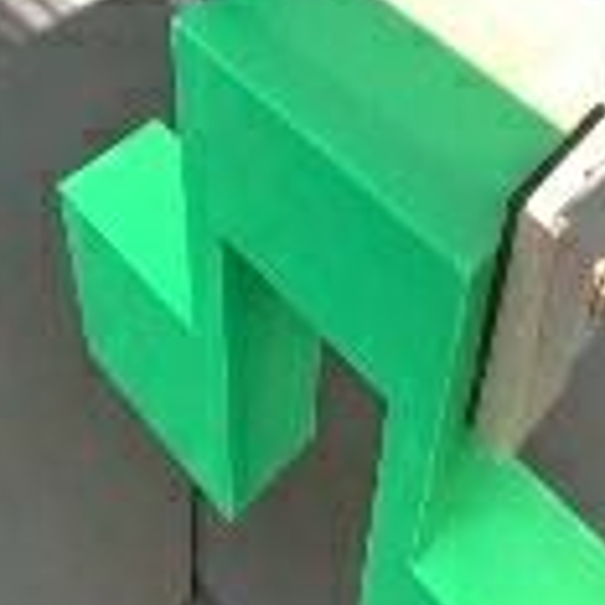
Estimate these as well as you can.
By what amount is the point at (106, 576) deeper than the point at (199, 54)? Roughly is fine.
23 cm.

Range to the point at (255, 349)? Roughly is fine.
18 cm.

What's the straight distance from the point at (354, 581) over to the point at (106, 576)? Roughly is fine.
12 cm.

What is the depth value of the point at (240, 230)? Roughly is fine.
15 cm.

